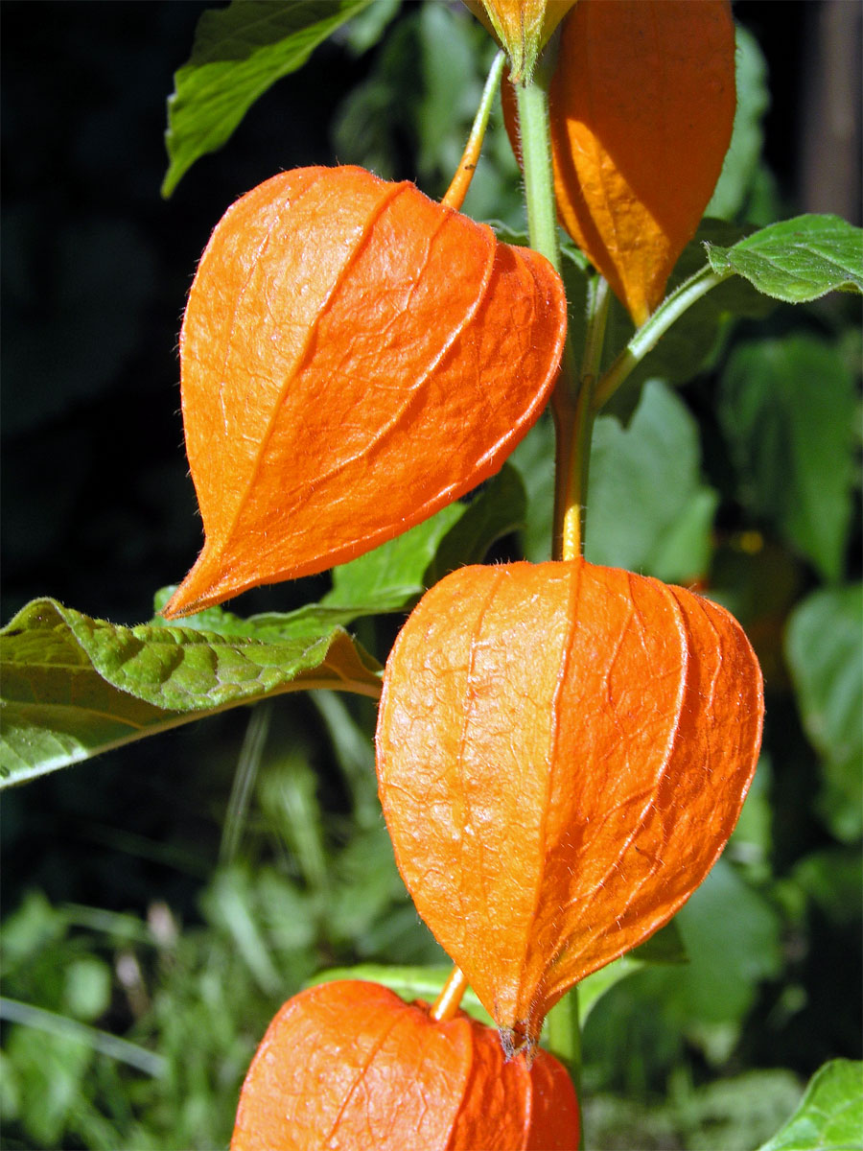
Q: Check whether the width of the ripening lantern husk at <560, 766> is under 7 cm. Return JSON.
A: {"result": true}
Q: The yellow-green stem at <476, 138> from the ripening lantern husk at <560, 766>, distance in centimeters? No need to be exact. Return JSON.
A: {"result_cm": 8}
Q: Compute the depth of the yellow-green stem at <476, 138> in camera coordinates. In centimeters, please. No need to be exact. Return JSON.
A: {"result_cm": 21}
